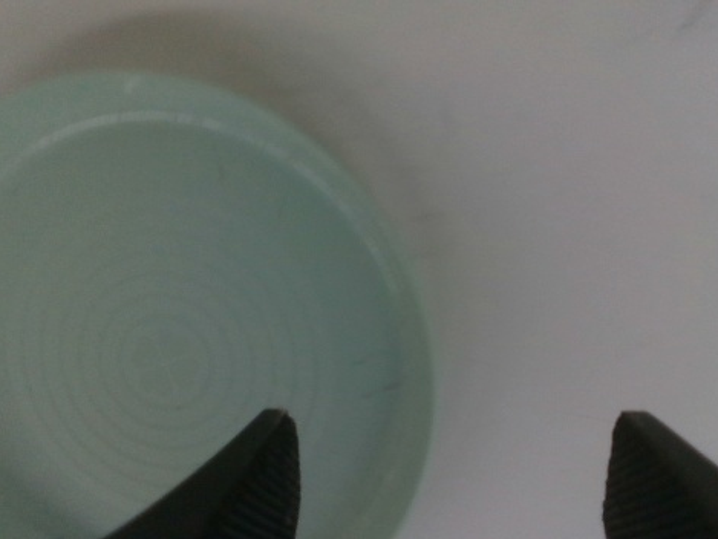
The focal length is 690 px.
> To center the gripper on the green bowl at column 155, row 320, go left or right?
left
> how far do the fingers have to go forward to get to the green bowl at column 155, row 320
~10.5 centimetres
